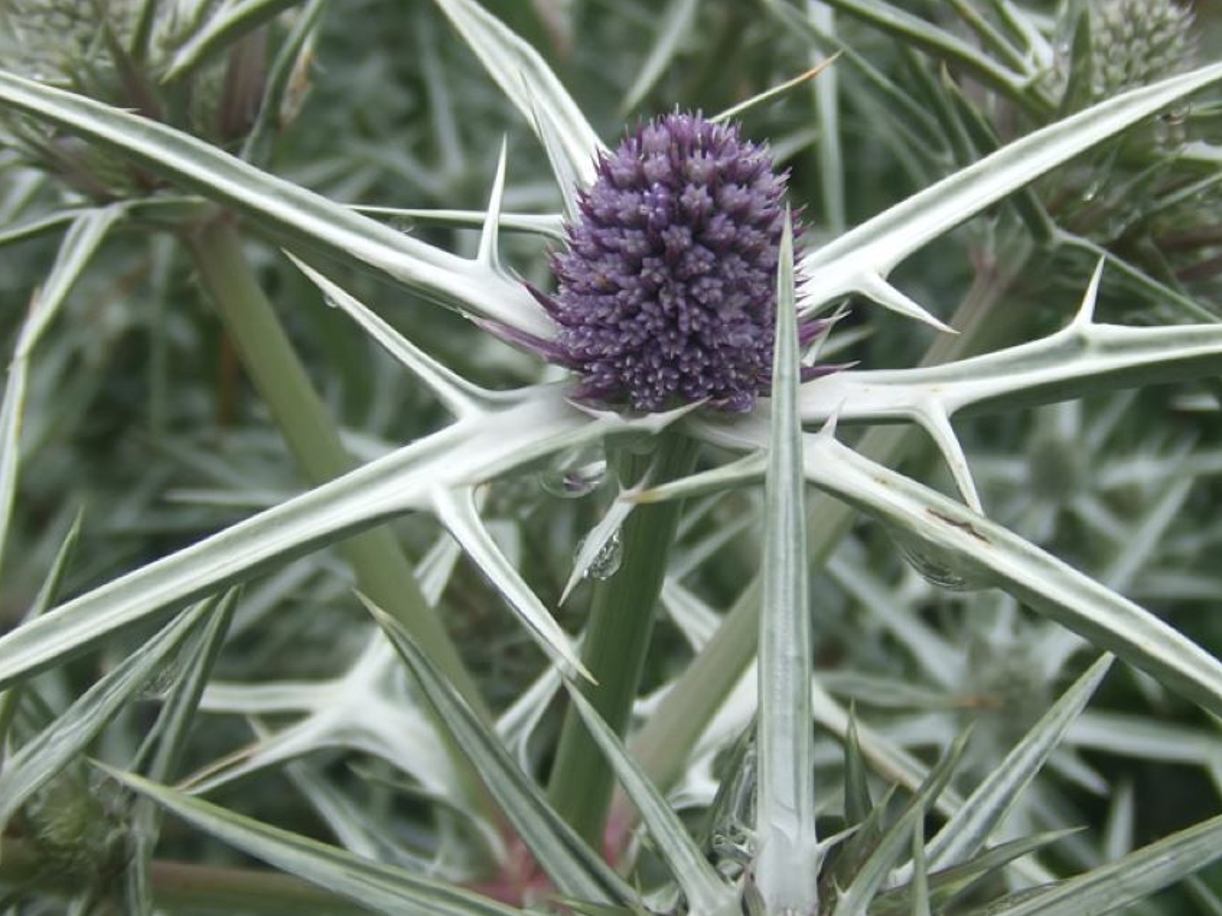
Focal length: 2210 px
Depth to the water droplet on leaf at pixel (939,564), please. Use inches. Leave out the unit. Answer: 3.9
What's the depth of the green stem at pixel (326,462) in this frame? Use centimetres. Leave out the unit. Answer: 13.1
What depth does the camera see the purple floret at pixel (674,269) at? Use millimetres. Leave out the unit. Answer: 110
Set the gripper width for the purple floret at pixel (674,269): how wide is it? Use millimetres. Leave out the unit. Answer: 13
